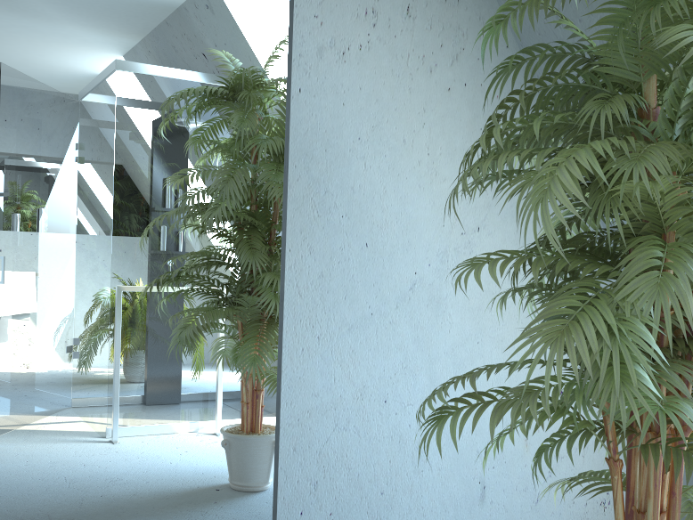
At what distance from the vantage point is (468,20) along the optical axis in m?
2.75

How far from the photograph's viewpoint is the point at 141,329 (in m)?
2.21

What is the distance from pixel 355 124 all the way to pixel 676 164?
44.3 inches

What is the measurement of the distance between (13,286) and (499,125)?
4.27 feet

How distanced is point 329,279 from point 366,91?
24.2 inches

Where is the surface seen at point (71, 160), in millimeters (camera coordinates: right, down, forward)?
(-739, -267, 2110)

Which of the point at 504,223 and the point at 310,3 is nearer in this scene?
the point at 310,3

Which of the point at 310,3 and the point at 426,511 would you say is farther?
the point at 426,511

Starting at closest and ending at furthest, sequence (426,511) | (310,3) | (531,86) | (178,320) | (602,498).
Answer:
(531,86), (178,320), (310,3), (426,511), (602,498)

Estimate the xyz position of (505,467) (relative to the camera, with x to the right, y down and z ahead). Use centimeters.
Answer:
(58, 75, 286)

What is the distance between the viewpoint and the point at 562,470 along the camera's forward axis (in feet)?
9.84

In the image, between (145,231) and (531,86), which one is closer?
(531,86)

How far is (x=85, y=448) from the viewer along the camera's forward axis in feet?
7.00

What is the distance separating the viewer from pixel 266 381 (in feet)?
7.88

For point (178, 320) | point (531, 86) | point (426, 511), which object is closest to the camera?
point (531, 86)

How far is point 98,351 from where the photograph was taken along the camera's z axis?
2.15 meters

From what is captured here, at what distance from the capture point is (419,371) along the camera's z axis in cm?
267

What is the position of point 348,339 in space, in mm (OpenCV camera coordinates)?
(7, 256, 2526)

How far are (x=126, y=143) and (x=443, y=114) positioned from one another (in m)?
1.09

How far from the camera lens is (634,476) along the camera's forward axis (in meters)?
1.72

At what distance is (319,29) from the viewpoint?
2.46m

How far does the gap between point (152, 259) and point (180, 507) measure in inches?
28.6

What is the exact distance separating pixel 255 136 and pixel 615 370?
55.3 inches
